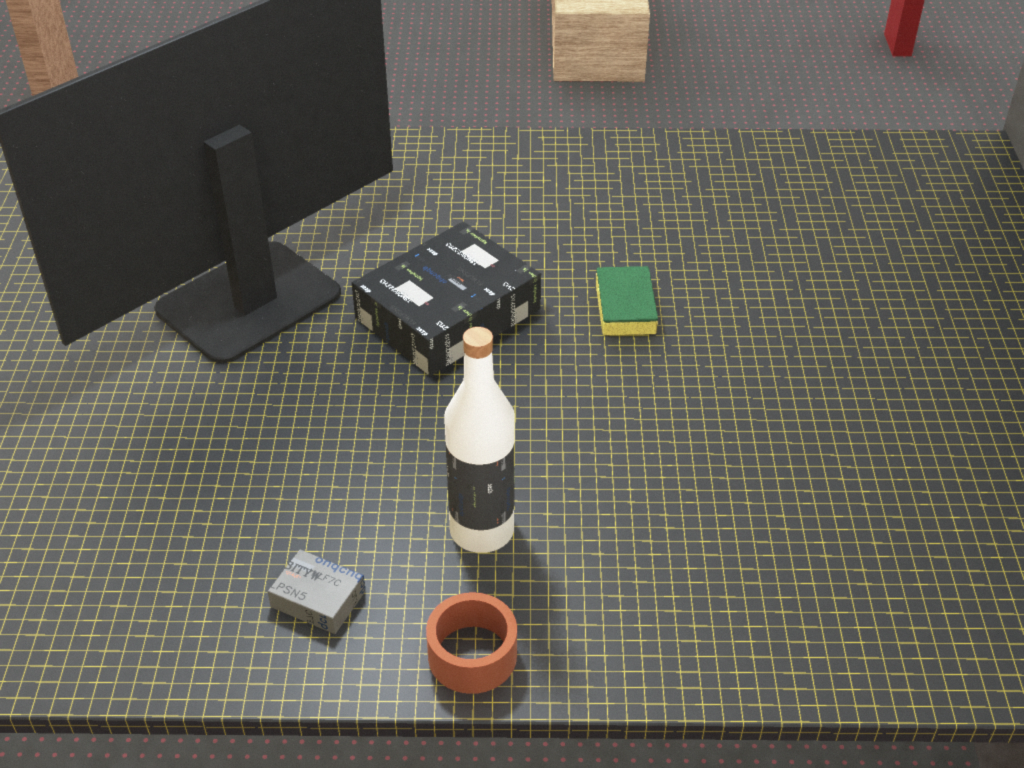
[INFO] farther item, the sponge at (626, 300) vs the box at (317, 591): The sponge
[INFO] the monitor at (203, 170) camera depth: 1.70 m
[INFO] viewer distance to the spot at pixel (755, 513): 1.60 m
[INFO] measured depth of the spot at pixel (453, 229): 1.90 m
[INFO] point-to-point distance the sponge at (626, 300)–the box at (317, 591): 0.62 m
